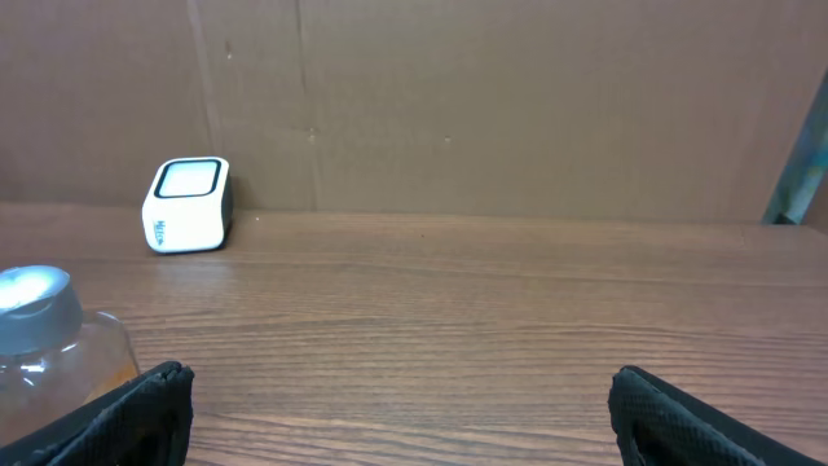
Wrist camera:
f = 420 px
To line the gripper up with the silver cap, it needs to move 146 mm to the left.
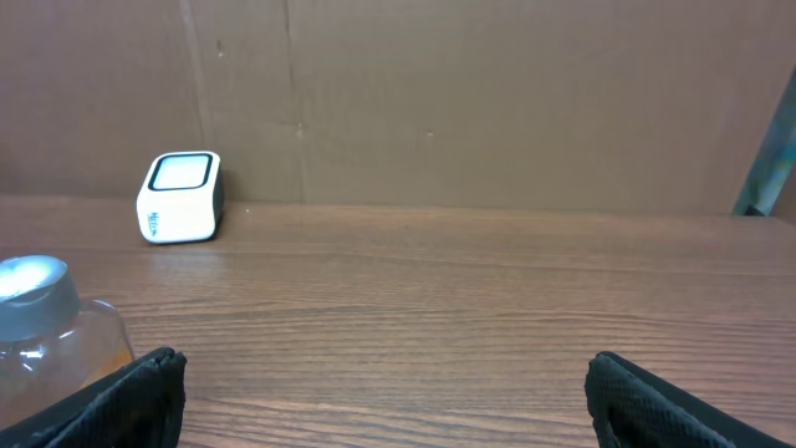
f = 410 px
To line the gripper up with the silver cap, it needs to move 147 mm to the left.
